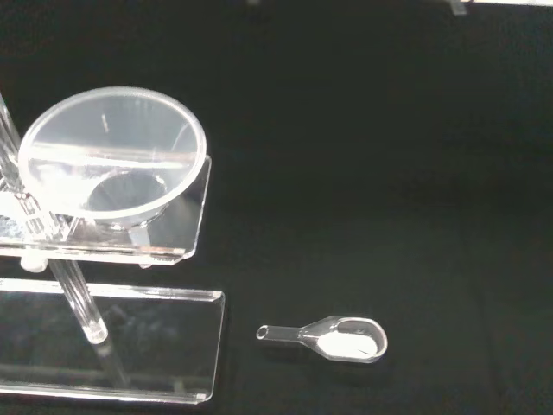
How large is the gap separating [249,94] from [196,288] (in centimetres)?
28.0

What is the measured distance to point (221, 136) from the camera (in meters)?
0.60

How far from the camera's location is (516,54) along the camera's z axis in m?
0.73

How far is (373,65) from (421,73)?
0.205 feet

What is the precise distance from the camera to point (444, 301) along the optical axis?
47.4 cm

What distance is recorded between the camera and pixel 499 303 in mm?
476

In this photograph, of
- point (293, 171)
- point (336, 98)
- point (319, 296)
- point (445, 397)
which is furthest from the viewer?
point (336, 98)

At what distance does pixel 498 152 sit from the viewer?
1.982 feet

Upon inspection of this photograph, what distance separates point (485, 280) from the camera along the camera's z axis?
1.612ft

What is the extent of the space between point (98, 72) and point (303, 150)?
0.931ft

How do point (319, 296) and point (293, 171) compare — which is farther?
point (293, 171)

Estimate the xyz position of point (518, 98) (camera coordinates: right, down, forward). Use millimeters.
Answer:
(302, -139, 671)

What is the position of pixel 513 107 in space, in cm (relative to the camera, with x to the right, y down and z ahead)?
(29.0, -12.5, 65.8)

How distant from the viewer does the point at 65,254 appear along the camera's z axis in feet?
0.91

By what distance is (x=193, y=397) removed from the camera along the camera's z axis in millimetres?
408

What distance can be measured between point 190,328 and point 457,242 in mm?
268

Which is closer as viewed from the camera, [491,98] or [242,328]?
[242,328]
